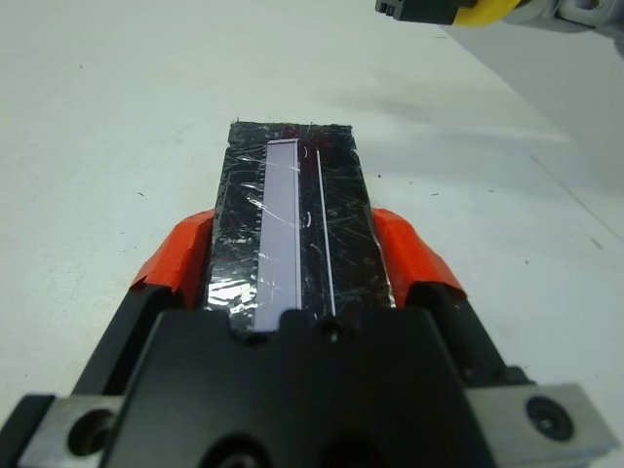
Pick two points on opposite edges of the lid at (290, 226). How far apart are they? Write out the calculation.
Actual size ≈ 5.8 cm
Endpoints: (213, 226), (372, 226)
Apparent size = 372 − 213 = 159 px
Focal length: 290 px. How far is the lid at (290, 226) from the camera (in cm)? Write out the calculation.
Distance from the camera = focal length × actual size ÷ apparent size = 290 × 5.8 ÷ 159 = 10.6 cm
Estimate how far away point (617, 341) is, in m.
0.109
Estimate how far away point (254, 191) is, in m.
0.117
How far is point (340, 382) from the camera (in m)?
0.048
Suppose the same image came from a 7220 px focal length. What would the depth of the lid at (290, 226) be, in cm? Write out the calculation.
Distance from the camera = focal length × actual size ÷ apparent size = 7220 × 5.8 ÷ 159 = 263.4 cm
